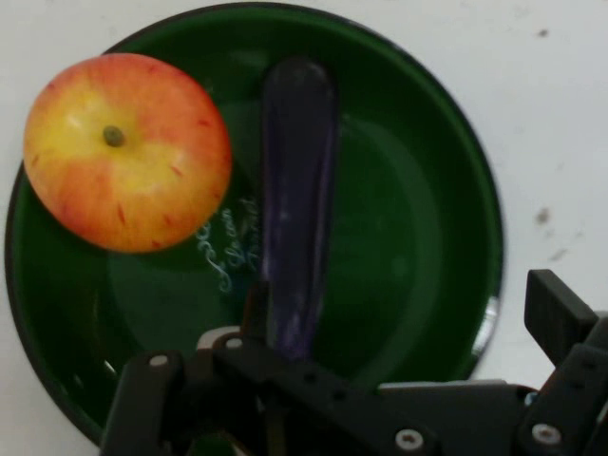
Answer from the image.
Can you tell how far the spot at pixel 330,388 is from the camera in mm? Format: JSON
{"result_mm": 110}
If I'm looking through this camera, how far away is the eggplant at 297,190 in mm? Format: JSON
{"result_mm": 253}
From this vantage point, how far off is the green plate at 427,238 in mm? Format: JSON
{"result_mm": 274}
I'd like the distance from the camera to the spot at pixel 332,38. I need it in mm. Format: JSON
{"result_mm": 273}
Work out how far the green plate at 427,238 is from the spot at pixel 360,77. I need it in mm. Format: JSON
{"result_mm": 85}
